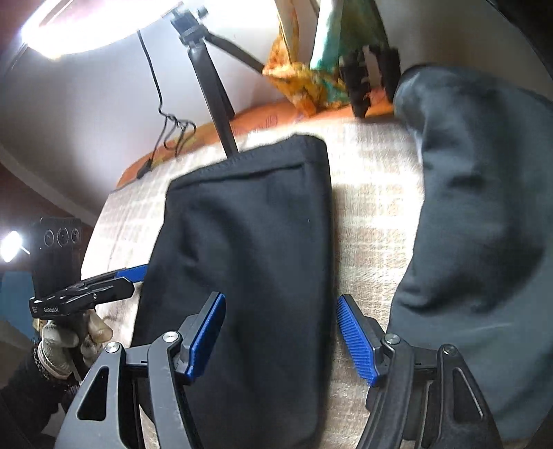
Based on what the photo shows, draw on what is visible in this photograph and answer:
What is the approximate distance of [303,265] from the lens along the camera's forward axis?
122mm

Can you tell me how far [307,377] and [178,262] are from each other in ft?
0.428

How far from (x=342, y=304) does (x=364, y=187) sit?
8.4 cm

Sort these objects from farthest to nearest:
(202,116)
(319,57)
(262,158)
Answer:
(202,116) → (262,158) → (319,57)

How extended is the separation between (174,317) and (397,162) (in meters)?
0.208

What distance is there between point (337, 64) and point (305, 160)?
8.4 cm

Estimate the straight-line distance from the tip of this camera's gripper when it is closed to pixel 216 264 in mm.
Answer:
51

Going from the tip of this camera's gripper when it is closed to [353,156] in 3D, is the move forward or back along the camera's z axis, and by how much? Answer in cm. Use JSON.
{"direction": "forward", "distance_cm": 2.6}

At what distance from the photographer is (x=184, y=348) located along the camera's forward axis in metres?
0.066

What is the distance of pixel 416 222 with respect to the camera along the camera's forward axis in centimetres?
11.4

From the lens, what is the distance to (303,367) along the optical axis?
0.102 metres

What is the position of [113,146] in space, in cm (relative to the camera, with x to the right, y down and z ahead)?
(-43.9, -24.1, 39.9)

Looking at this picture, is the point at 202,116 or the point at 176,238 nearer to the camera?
the point at 176,238

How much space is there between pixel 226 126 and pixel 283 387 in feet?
0.739

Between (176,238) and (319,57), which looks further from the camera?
(176,238)

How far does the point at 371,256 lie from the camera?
0.119m

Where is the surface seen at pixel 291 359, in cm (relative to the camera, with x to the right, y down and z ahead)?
(0.8, 6.9, 10.6)

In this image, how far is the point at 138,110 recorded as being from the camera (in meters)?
0.286

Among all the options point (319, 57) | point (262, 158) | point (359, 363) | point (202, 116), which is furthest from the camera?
point (202, 116)

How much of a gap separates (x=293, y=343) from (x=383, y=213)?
0.323 ft

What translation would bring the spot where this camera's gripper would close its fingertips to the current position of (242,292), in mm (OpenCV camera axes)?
(-23, -2, 1)

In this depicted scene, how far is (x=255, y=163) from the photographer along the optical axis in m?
0.161

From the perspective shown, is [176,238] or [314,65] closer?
[314,65]

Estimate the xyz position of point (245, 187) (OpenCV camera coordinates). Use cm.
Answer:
(-2.5, -3.9, 16.1)

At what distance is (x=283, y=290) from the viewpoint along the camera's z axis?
0.120 meters

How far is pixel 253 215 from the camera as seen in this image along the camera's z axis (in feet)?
0.483

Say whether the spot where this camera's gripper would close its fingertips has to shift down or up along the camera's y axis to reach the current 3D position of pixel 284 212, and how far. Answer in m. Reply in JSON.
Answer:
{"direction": "up", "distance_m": 0.053}
